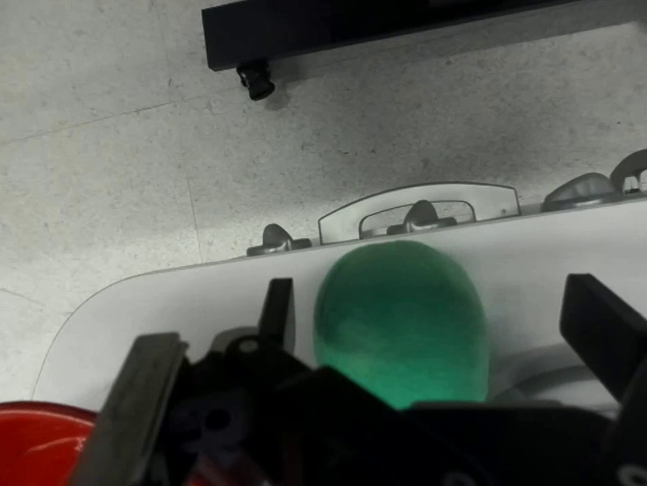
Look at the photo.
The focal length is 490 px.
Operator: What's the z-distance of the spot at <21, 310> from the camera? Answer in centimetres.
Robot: approx. 78.2 centimetres
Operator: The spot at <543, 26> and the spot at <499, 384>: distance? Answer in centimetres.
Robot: approx. 53.5 centimetres
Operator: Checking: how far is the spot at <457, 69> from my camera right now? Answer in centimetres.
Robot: approx. 61.8 centimetres
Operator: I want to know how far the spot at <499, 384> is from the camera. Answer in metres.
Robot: approx. 0.208 metres
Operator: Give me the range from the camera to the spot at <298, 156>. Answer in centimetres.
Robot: approx. 67.2 centimetres
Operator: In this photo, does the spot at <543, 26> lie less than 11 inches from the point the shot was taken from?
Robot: no
